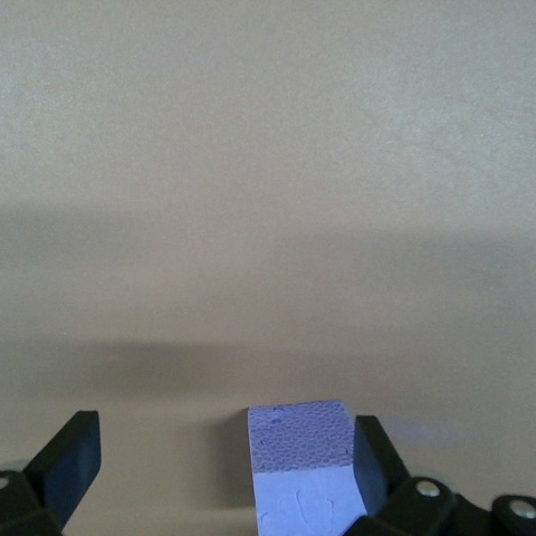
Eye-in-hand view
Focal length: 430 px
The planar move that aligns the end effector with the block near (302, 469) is 3.3 centimeters right and 3.7 centimeters down.
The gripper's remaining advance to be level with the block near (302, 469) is 4.2 centimeters.
